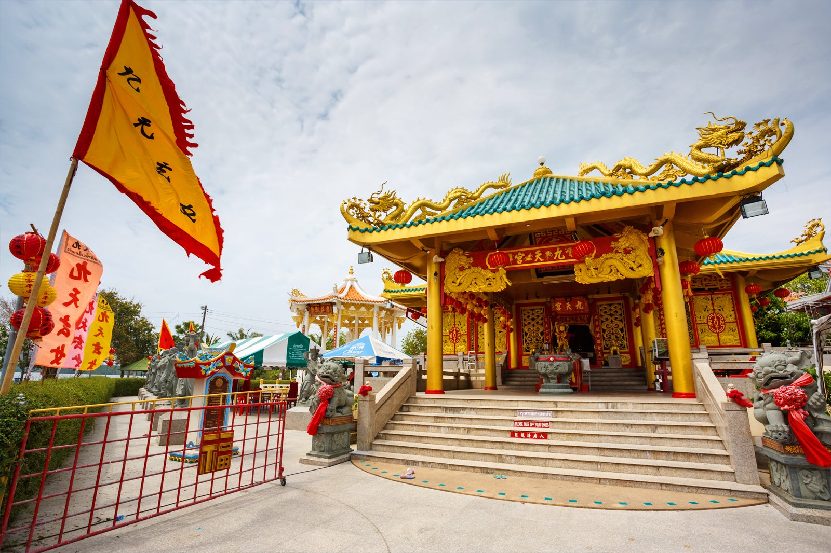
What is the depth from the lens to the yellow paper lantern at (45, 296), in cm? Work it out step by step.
Edge pixels: (53, 287), (39, 307)
True span across the line of sight ≈ 30.7 cm
Span in the image = sqrt((53 - 39)^2 + (307 - 287)^2) = 24 px
Focal length ≈ 390 px
Distance = focal length * true span / span in the image = 390 * 30.7 / 24 = 498.9 cm
